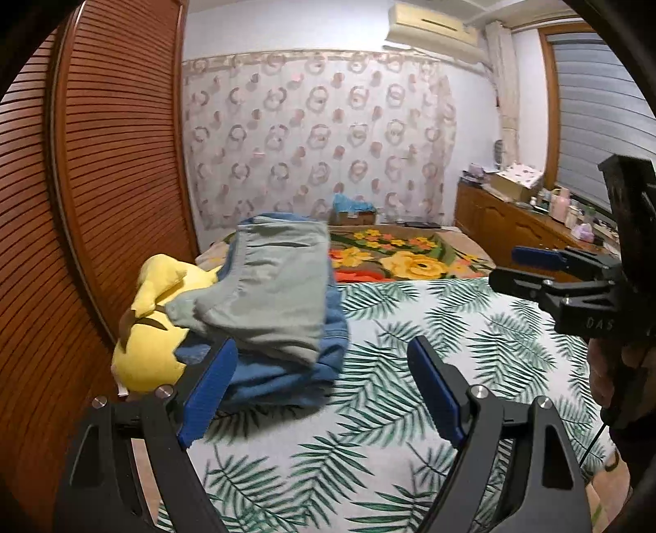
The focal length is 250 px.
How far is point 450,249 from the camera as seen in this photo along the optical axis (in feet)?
4.262

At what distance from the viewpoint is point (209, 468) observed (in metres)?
0.173

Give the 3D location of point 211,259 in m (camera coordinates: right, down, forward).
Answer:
(-0.530, -0.033, 1.081)

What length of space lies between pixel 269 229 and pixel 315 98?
1.852 metres

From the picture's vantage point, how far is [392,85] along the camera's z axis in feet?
5.516

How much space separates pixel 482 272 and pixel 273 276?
112.2 centimetres

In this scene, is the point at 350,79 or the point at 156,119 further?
the point at 350,79

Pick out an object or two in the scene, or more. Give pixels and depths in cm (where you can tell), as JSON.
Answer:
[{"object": "leaf-print sheet", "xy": [410, 369]}, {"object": "yellow plush toy", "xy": [151, 328], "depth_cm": 42.1}, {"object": "brown louvred wardrobe", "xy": [94, 184]}, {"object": "wooden dresser", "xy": [513, 225], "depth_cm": 149.3}]

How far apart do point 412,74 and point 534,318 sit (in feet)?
7.100

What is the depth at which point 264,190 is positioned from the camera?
2.014 metres

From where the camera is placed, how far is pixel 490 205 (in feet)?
5.672

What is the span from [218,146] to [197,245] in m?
1.063

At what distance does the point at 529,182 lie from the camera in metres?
1.449

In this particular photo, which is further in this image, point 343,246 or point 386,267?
point 343,246

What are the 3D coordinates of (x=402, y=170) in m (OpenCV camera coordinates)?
(0.646, -0.831, 2.039)

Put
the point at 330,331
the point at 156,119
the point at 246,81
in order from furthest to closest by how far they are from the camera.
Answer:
the point at 246,81 > the point at 156,119 > the point at 330,331

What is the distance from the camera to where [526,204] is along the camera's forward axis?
146.5 centimetres

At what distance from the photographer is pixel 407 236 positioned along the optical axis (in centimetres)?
143.2
